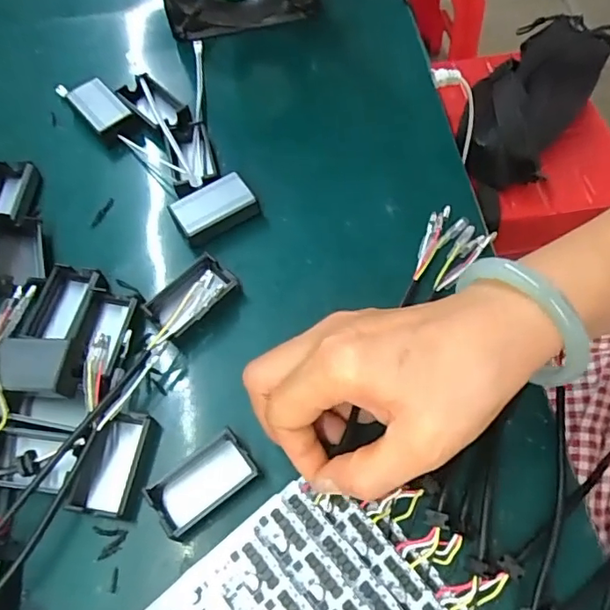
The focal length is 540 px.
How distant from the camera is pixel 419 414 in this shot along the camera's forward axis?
0.22 metres

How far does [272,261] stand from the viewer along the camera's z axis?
342mm

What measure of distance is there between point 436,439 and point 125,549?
6.43 inches

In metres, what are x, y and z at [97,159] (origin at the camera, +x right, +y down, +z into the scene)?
(-0.147, -0.103, 0.383)

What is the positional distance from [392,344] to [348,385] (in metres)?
0.02

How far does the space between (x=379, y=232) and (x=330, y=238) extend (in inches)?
1.23

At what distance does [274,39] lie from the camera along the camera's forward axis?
0.44m

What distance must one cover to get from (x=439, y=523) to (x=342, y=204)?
20.3cm

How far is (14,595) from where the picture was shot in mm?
250

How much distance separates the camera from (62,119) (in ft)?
1.32

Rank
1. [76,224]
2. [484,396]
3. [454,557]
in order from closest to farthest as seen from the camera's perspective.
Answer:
[484,396] < [454,557] < [76,224]

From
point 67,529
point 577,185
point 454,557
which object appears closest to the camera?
point 454,557

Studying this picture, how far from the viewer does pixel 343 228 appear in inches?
13.60

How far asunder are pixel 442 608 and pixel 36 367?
0.23 meters

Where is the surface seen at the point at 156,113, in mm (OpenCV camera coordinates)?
(-107, -138, 390)

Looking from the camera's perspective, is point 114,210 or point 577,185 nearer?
point 114,210

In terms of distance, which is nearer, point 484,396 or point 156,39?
point 484,396

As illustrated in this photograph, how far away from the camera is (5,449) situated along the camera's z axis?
29.2cm

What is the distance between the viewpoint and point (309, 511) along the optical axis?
0.837 feet

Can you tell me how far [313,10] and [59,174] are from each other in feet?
0.77

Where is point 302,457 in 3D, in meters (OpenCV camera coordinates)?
(-0.001, 0.070, 0.248)

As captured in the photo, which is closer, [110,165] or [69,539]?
[69,539]

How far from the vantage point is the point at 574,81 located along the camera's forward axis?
2.172 ft
